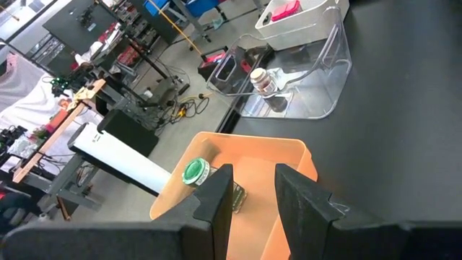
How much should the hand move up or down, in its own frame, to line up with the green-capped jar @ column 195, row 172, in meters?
down: 0.115 m
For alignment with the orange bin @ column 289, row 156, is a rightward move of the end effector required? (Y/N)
Y
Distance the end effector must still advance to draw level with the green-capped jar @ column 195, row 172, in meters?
0.202 m
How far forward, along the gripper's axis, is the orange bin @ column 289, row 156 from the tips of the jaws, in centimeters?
22.7 cm
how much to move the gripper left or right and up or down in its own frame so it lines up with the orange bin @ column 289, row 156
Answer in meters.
right: 0.076 m, down: 0.101 m
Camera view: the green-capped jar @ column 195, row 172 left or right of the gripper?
left
